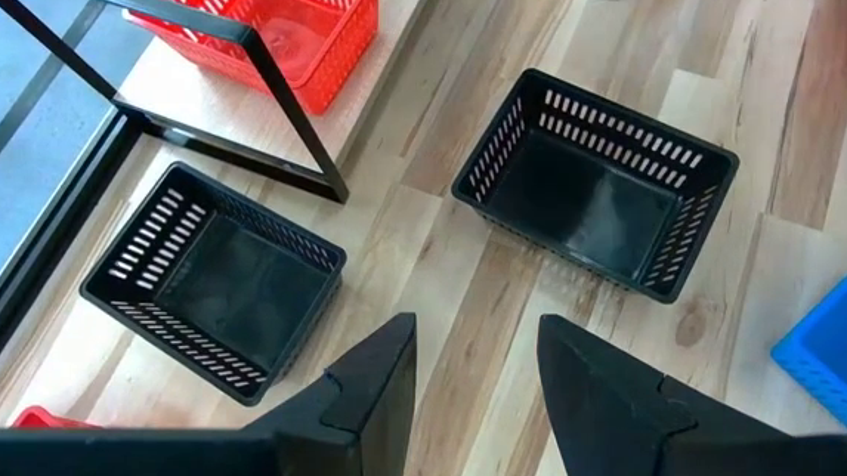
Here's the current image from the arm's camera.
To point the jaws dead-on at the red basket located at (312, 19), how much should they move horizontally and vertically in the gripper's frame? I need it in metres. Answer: 0.122 m left, then 0.105 m up.
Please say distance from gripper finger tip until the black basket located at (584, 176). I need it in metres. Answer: 0.296 m.
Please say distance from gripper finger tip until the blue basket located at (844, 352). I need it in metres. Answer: 0.341 m.
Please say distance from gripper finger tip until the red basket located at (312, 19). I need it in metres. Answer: 0.385 m.
